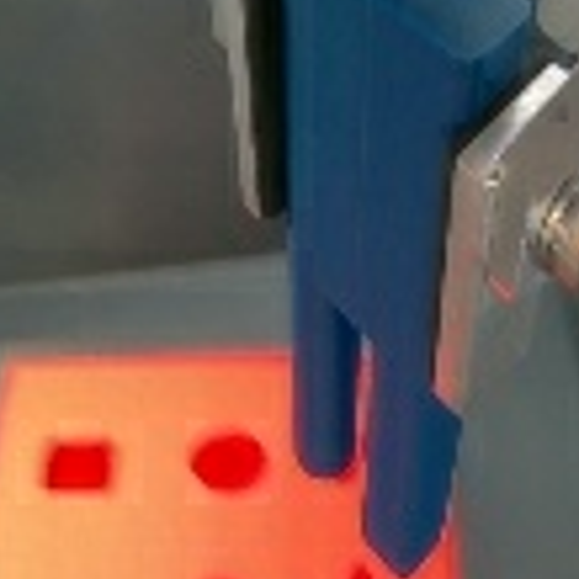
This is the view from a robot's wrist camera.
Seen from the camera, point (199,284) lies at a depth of 53.8 cm.
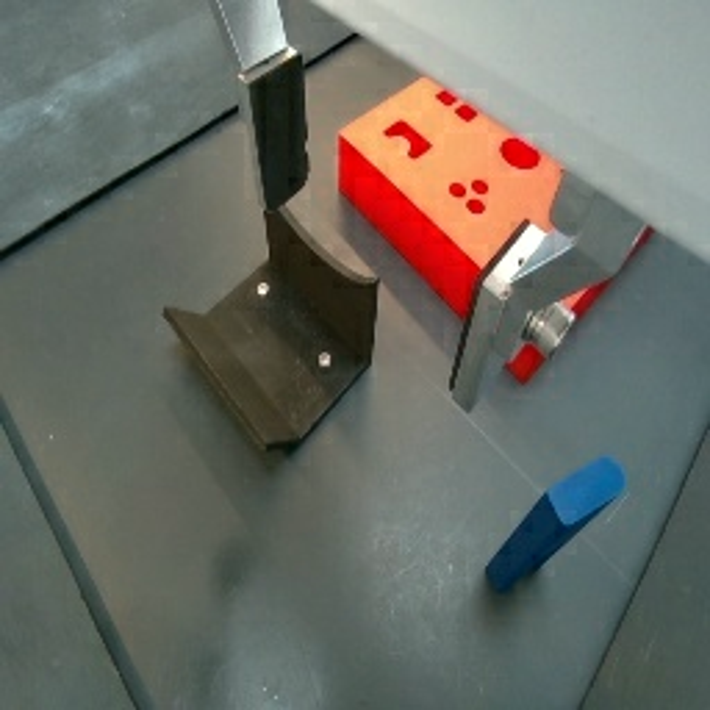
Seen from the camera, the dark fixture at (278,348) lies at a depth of 34.5 cm.
